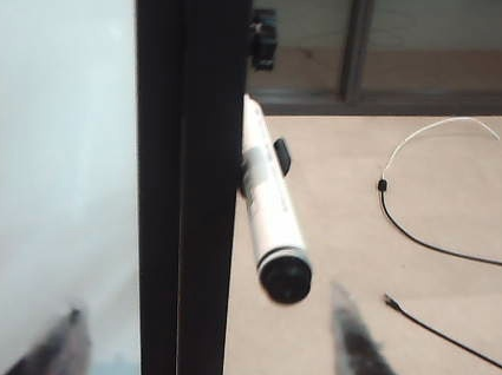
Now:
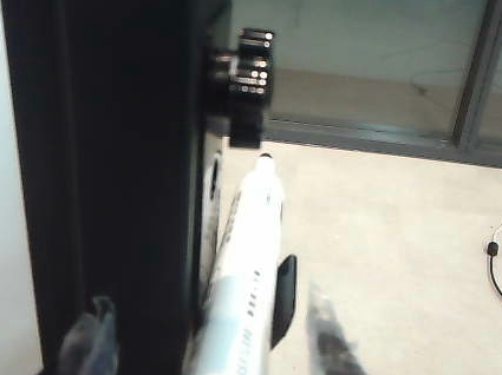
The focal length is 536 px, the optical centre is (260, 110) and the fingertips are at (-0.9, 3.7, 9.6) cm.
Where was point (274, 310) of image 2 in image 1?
[280, 162]
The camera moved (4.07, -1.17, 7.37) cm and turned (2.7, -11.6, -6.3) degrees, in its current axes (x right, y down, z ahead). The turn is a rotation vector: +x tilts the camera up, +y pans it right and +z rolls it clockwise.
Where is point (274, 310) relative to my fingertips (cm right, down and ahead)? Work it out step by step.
Match in image 1: (280, 162)
Lens distortion: small
Without the rotation = (280, 162) rotated by (-2.7, 11.6, 6.3) degrees = (384, 198)
Parallax in y = 198 − 310 = -112 px
Pixels from centre = 198 − 110 = 88 px
Depth = (focal length × move down − pixels from centre × move ahead) / parallax = (536 × (-1.17) − 88 × 7.37) / (-112) = (-627.12 − 648.56) / (-112) = -1275.68 / (-112) = 11.4 cm
Right of the camera = (x − centre x) × depth / focal length = (274 − 260) × 11.4 / 536 = 0.3 cm
Down from the camera = (y − centre y) × depth / focal length = (310 − 110) × 11.4 / 536 = 4.3 cm
Offset = (right, down, depth) − fingertips = (0.3, 4.3, 11.4) − (-0.9, 3.7, 9.6) = (1.2, 0.6, 1.8) cm
If I closed now, would that point be between the fingertips? maybe
